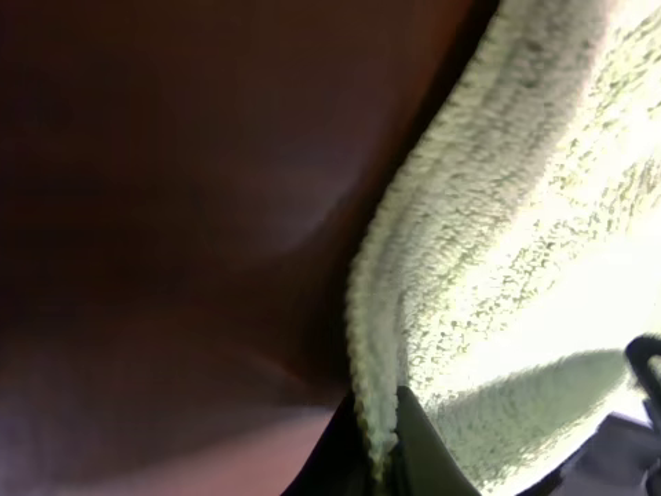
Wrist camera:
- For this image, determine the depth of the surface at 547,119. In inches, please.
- Approximately 3.7 inches.
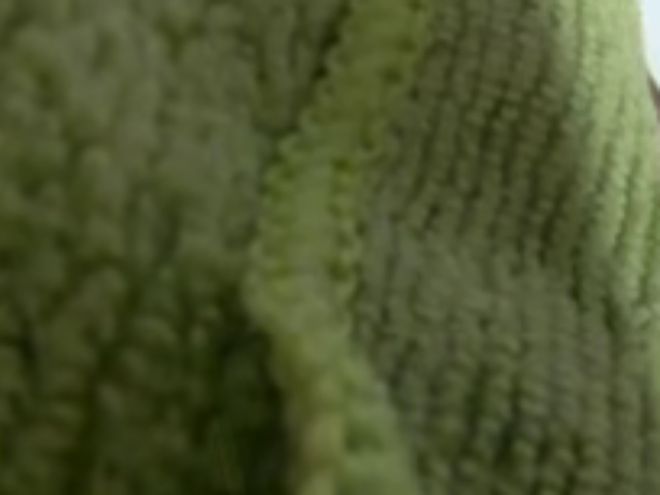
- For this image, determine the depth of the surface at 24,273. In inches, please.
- Approximately 2.7 inches.
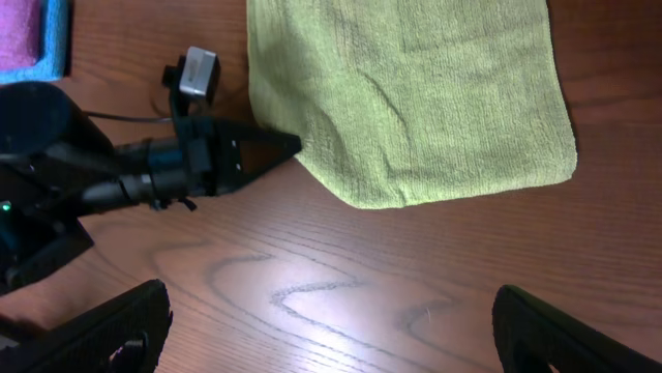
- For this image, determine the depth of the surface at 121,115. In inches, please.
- Approximately 18.0 inches.
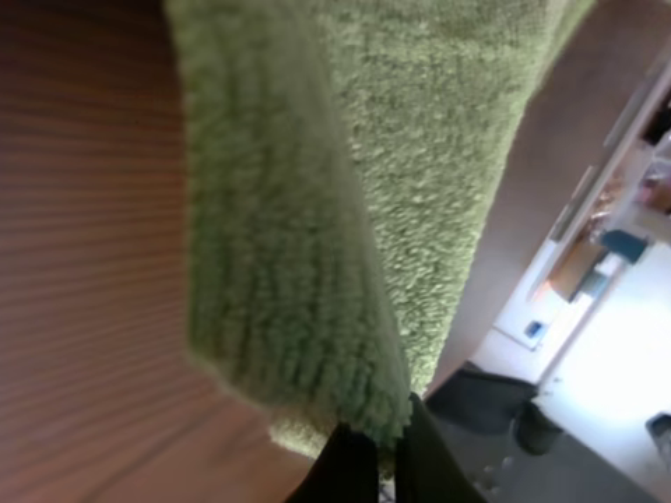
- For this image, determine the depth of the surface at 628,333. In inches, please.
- Approximately 127.4 inches.
